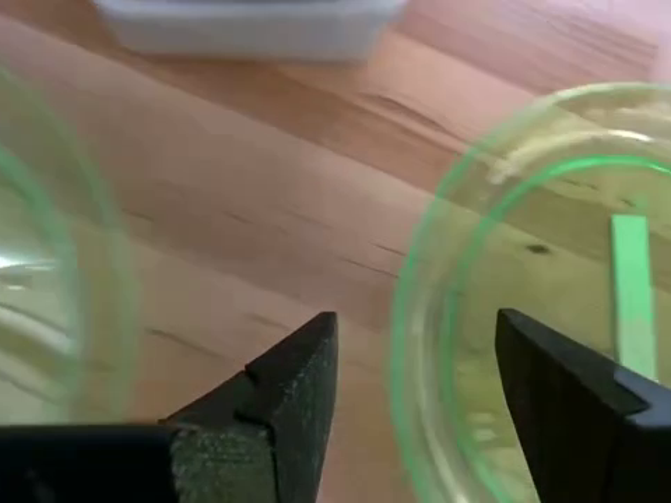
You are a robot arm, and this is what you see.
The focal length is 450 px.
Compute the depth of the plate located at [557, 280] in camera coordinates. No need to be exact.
0.13 m
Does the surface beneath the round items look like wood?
Yes, it has a visible brown wood grain.
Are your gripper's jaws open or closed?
They are open.
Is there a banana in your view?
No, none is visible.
